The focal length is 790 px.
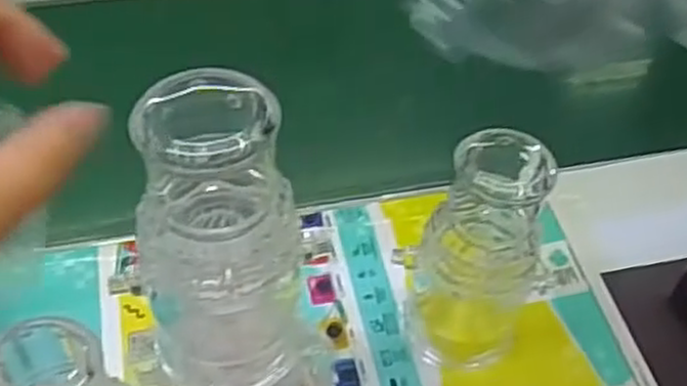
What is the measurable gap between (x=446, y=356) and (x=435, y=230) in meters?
0.120

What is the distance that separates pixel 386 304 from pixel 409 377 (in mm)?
56

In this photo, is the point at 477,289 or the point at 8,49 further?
the point at 477,289

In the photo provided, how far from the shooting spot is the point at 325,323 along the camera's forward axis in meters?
0.549

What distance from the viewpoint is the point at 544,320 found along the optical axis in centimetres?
56.2

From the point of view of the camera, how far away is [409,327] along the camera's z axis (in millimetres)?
547

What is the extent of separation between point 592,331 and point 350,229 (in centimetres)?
18.9

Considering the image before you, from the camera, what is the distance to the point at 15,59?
9.87 inches

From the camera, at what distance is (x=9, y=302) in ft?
1.773

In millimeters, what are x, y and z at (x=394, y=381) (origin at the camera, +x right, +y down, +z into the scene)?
(34, 125, 527)

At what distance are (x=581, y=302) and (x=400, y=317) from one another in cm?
13.3

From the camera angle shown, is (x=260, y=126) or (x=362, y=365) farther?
(x=362, y=365)

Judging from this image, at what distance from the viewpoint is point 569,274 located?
58.2cm

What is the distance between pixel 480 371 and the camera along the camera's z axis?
20.98 inches

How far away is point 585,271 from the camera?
0.582 metres

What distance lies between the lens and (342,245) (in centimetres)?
59.2

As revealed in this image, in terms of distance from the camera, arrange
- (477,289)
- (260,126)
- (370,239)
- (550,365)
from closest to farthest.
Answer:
(260,126), (477,289), (550,365), (370,239)

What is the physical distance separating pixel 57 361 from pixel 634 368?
1.224 ft

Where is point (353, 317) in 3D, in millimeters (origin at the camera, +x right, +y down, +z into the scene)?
(7, 87, 554)

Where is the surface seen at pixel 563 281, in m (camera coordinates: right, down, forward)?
(0.162, 0.065, 0.580)

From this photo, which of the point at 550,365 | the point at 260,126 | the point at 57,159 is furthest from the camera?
the point at 550,365

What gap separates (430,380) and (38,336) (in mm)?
261
